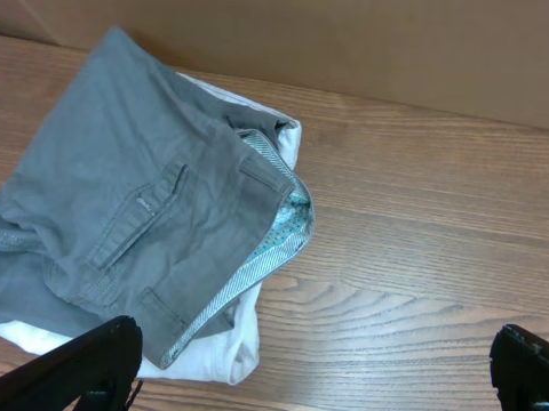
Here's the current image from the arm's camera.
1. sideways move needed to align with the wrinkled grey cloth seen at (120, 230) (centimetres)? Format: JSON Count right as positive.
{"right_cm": -16.9}
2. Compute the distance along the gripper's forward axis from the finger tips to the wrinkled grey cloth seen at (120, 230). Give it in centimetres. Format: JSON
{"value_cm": 20.2}
